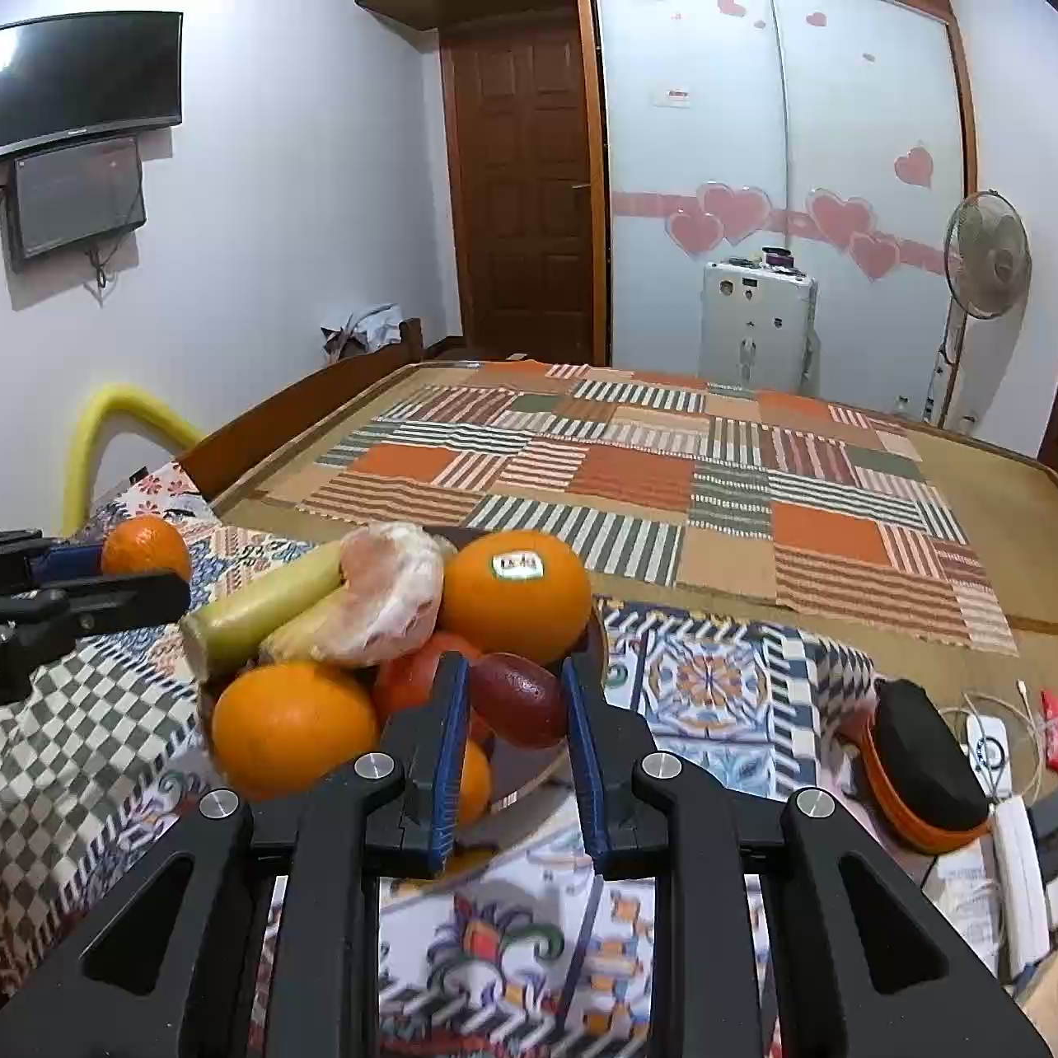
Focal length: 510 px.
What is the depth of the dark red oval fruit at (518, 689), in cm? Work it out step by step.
Physical size ≈ 2.1 cm
Opposite edges: (518, 656), (518, 746)
Size in the image = 746 - 656 = 90 px
Distance = focal length · physical size / size in the image = 510 · 2.1 / 90 = 11.9 cm
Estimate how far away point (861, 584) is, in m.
0.53
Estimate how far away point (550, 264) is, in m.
2.39
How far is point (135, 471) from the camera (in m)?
1.16
